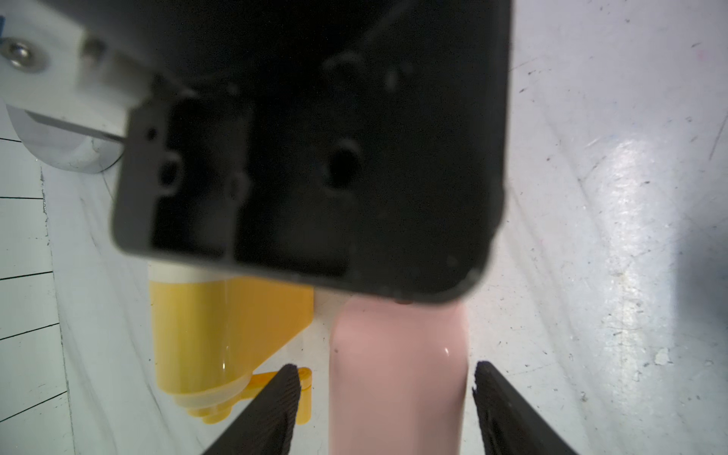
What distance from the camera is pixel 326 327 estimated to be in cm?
17.9

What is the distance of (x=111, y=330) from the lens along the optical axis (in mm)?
234

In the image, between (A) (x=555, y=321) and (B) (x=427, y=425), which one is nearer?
(B) (x=427, y=425)

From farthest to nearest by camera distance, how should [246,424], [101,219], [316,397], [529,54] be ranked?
[101,219] > [316,397] > [529,54] > [246,424]

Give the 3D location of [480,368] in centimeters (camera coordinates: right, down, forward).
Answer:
(3.8, 4.6, 8.9)

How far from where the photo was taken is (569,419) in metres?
0.145

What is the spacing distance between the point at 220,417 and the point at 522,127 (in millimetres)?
213

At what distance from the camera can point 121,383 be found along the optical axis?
23.6 cm

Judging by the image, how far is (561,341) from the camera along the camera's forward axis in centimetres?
14.3

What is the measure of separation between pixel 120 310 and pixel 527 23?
1.201 ft

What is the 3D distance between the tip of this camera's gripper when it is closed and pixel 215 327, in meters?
0.073

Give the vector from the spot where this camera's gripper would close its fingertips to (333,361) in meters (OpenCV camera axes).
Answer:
(-0.014, -0.006, -0.005)

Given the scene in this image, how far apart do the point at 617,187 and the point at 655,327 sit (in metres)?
0.072

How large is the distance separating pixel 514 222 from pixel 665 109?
8.4 cm

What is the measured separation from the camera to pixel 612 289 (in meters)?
0.135

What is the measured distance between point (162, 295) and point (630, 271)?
22.2 centimetres

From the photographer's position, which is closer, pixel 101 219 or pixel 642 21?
pixel 642 21

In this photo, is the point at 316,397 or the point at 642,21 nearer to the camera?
the point at 642,21

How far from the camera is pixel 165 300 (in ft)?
0.336

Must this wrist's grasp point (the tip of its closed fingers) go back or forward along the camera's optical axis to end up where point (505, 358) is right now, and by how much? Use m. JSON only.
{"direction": "forward", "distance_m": 0.056}

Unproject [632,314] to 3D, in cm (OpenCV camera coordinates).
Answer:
(13.8, 4.3, 13.4)

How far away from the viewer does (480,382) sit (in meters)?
0.086

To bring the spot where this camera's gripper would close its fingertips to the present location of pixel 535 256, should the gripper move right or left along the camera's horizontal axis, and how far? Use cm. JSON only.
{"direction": "right", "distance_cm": 9.2}

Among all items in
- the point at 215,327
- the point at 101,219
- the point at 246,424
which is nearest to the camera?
the point at 246,424

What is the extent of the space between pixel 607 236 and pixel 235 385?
204 mm

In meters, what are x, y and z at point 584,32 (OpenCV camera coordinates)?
(0.109, -0.094, 0.130)

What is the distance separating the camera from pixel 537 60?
136 millimetres
